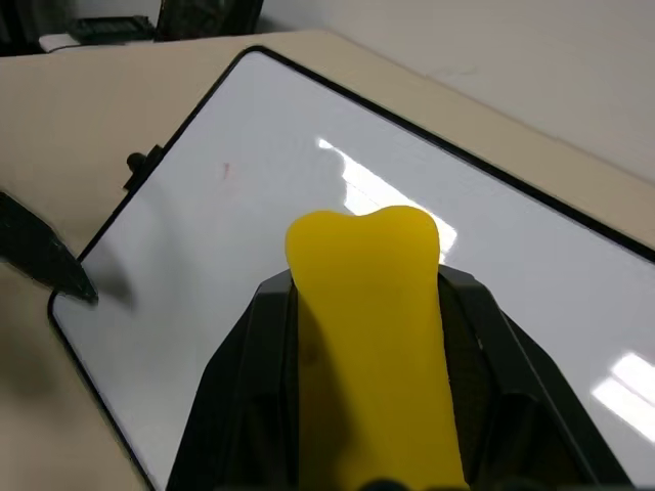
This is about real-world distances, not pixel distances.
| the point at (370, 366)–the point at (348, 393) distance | 0.7 cm |
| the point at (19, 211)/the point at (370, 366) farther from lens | the point at (19, 211) |
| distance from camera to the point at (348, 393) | 8.2 cm |
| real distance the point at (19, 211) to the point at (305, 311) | 13.3 cm |
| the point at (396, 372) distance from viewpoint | 8.3 cm |
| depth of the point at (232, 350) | 7.0 cm |
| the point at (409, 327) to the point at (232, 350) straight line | 3.7 cm |
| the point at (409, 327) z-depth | 8.5 cm |
